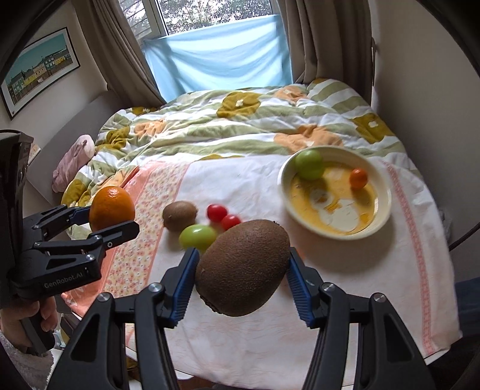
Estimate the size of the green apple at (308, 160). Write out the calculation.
Actual size: about 5.5 cm
Edge pixels: (306, 149), (312, 181)
Size in the image = sqrt((312 - 306)^2 + (181 - 149)^2) = 33 px
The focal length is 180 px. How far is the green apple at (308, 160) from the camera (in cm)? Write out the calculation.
Depth = focal length * actual size / size in the image = 180 * 5.5 / 33 = 30.0 cm
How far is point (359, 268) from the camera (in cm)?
20.9
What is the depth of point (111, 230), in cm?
12.7
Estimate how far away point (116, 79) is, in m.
1.026
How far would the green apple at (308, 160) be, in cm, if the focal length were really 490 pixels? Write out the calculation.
Depth = focal length * actual size / size in the image = 490 * 5.5 / 33 = 81.7 cm
